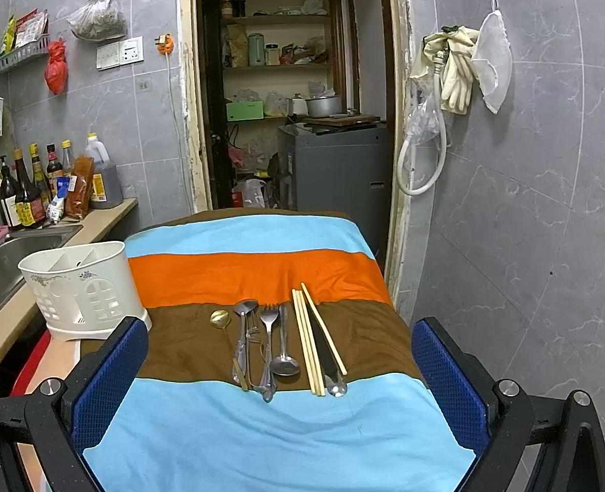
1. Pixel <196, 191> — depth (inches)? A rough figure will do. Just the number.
39
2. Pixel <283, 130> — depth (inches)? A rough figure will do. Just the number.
62
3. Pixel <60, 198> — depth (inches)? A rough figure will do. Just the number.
31
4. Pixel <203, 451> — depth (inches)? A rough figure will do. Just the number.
9
